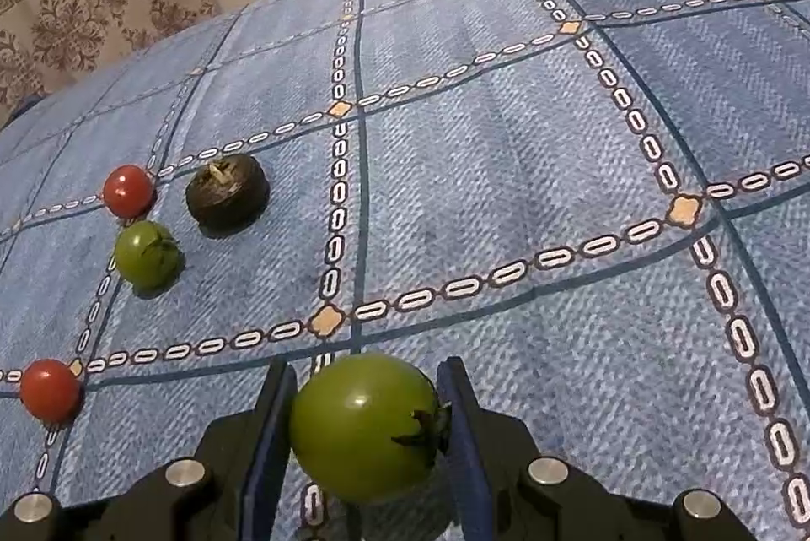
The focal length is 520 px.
Input: At which pixel can you see a dark brown fruit, and how far away, in millimeters?
Output: (228, 190), 217 mm
Input: Point to a green tomato, then give the depth in millimeters.
Output: (363, 436), 99 mm
